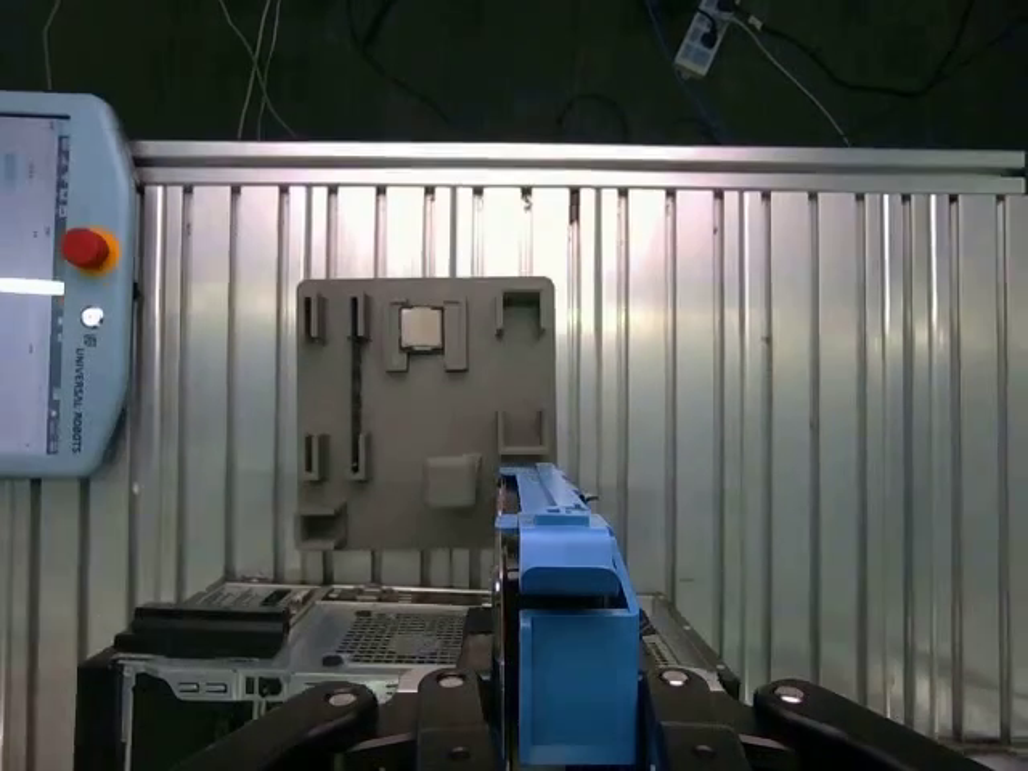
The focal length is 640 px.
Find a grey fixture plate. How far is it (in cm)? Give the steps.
Position in the image: (426, 410)
Edges: (425, 278), (425, 550)
Span in the image = 550 − 278 = 272 px
Actual span ≈ 21.8 cm
Depth = focal length × actual span ÷ span in the image = 640 × 21.8 ÷ 272 = 51.3 cm
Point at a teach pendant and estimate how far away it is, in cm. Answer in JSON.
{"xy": [48, 289], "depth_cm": 48.7}
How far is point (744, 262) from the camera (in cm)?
53.1
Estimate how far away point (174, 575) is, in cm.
51.6
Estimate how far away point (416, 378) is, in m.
0.512
